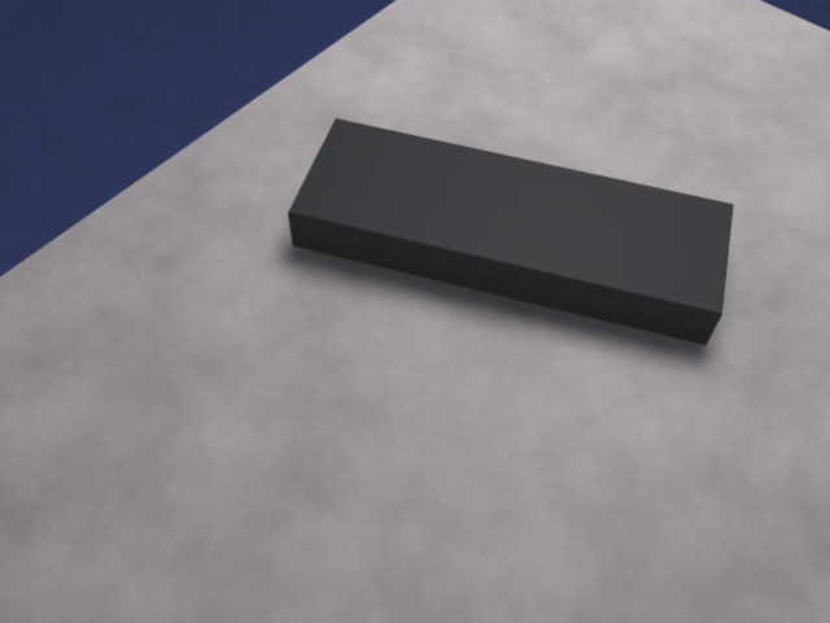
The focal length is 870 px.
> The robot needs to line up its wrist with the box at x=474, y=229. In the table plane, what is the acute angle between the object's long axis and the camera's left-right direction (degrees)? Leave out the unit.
16
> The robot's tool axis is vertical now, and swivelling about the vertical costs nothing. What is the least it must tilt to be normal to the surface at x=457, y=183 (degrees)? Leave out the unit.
0
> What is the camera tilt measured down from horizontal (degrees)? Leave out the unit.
55
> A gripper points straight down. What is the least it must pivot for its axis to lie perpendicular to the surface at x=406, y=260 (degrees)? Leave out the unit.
90
